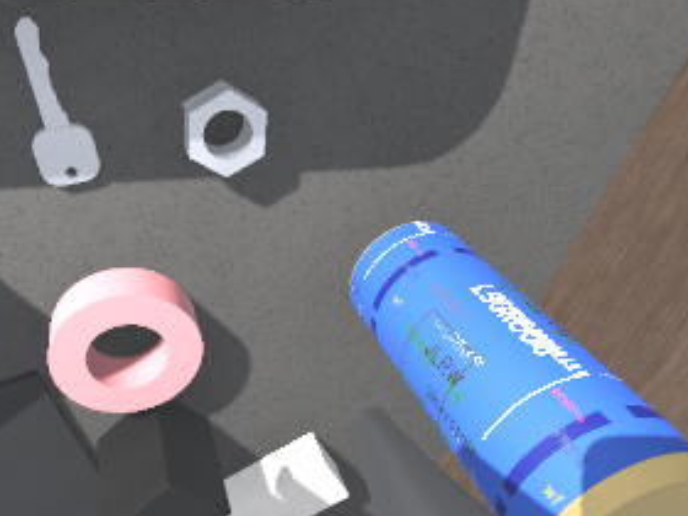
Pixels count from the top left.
i need the depth for point (254, 345)
Report lengths in inches. Answer in JSON.
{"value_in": 9.9}
How far off is the can seen at (531, 411) from the nut seen at (239, 146) in inches? Answer in JSON.
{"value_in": 4.9}
Does the can seen at (531, 411) fall at a range of less than 9 inches from the camera? Answer in JSON.
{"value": true}
Which is further into the scene, the block seen at (158, 482) or the key seen at (57, 131)? Answer in JSON.
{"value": "block"}
The block seen at (158, 482) is how far from the key seen at (57, 131) in inches? Answer in JSON.
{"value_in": 5.2}
